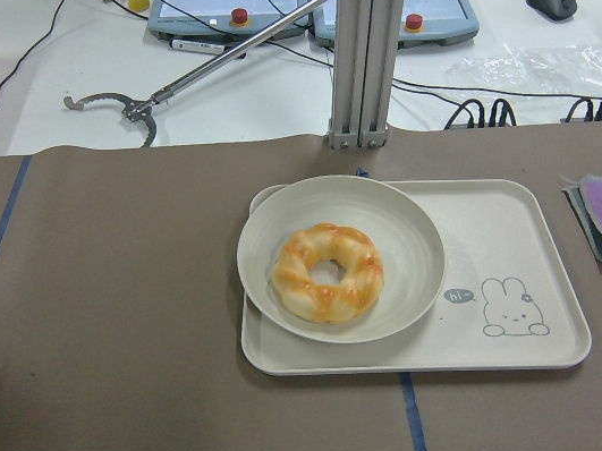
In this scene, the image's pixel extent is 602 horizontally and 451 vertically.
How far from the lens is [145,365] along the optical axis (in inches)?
18.08

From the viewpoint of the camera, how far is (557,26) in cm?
101.9

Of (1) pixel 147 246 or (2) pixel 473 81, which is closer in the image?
(1) pixel 147 246

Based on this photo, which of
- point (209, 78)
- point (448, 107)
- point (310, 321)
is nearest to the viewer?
point (310, 321)

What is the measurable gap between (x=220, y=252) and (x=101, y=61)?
1.969 feet

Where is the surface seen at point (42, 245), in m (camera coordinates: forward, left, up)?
(0.549, 0.269, -0.021)

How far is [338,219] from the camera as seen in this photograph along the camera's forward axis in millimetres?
559

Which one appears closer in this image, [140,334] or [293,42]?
[140,334]

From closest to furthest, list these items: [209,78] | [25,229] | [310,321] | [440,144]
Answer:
[310,321] → [25,229] → [440,144] → [209,78]

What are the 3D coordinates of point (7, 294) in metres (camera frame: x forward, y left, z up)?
(0.511, 0.285, -0.067)

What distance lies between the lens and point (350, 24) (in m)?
0.52

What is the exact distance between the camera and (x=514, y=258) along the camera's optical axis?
529 mm

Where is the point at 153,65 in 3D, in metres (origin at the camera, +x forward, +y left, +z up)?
(0.952, 0.263, 0.287)

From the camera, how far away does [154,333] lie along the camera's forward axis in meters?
0.48

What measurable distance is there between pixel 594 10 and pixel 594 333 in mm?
849

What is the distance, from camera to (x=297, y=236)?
1.670 feet

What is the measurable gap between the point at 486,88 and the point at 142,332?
69.9 centimetres

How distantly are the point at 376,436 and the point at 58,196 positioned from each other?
0.43m

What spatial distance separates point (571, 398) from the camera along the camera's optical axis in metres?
0.43

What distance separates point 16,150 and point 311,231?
1.801 feet

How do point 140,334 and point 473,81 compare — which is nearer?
point 140,334

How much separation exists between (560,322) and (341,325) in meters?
0.20

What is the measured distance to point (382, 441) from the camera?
0.41m
